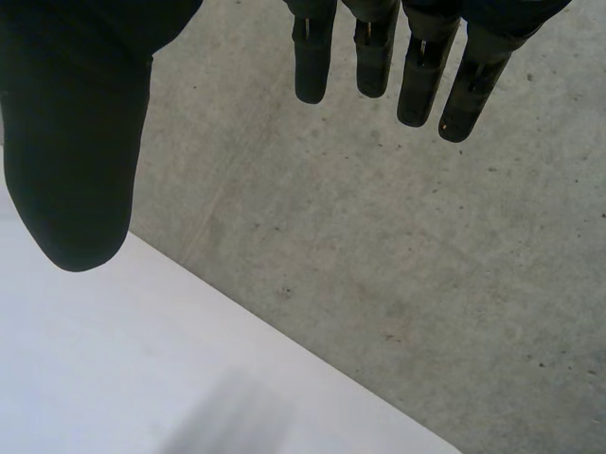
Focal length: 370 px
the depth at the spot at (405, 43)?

61.5 cm.

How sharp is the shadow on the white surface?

Soft and blurry

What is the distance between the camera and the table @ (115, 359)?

43.1 cm.

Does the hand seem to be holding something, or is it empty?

It seems to be empty

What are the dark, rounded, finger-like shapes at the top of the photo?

They are the black fingers and thumb of a robotic hand.

